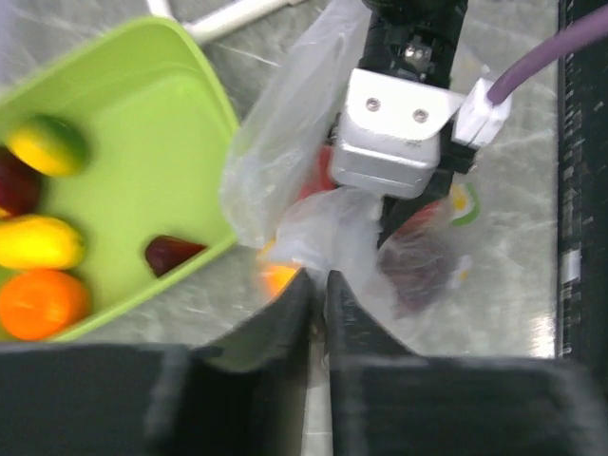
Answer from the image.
distance camera point [376, 58]
A. 12 cm B. 23 cm

B. 23 cm

I'd like the distance from the camera to point [20, 397].
A. 7 cm B. 10 cm C. 3 cm D. 5 cm

C. 3 cm

How far does point [444, 208] lie from the point of view of this shot?
A. 351 cm B. 41 cm C. 172 cm D. 84 cm

B. 41 cm

